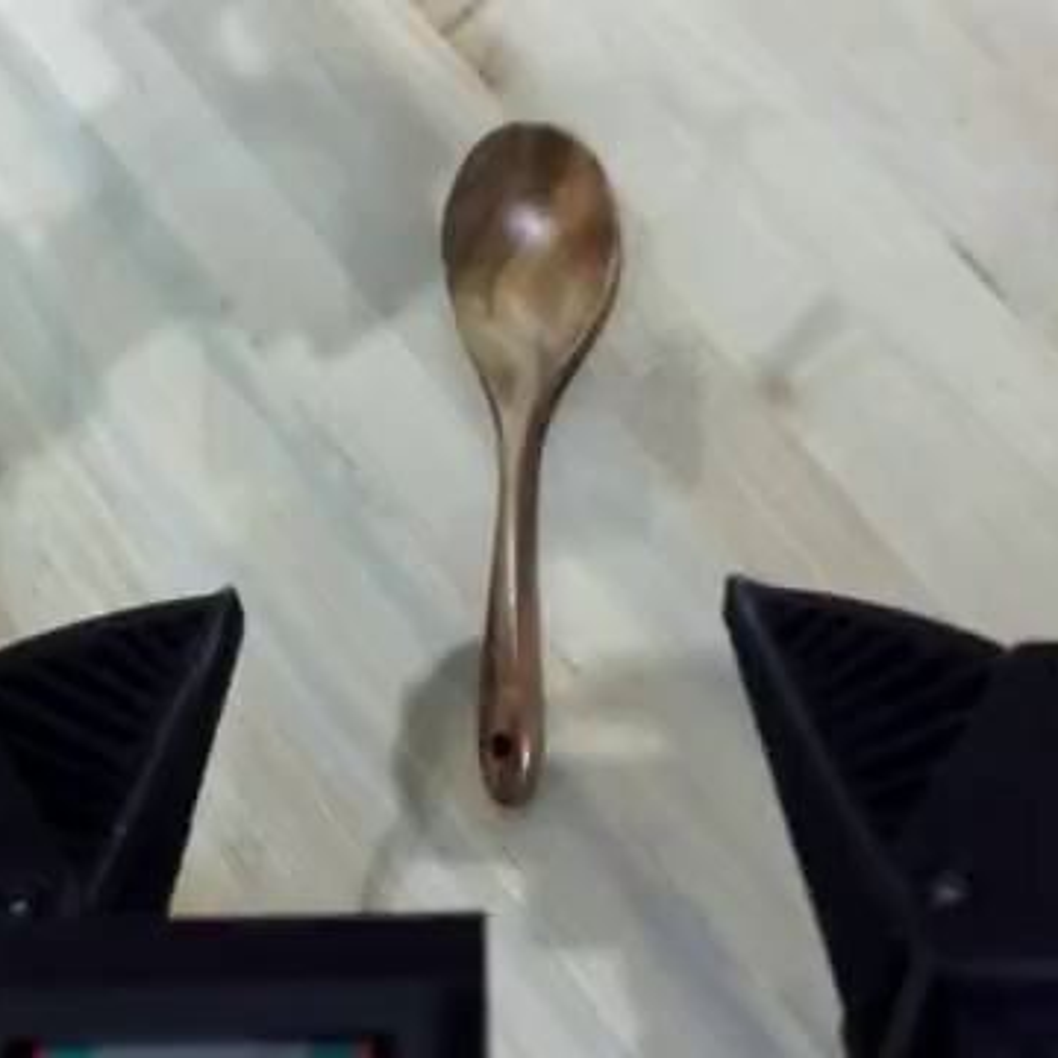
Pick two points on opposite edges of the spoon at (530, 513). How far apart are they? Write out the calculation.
Physical span ≈ 25.4 cm
Edges: (530, 124), (530, 797)
Span in the image = 797 - 124 = 673 px
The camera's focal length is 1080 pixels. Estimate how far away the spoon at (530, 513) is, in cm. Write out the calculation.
Distance from the camera = focal length * physical span / span in the image = 1080 * 25.4 / 673 = 40.8 cm
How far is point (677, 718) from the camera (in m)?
0.40
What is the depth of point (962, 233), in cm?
40.0
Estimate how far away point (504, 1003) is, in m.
0.40
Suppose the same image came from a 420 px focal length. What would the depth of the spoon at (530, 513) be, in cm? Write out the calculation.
Distance from the camera = focal length * physical span / span in the image = 420 * 25.4 / 673 = 15.9 cm
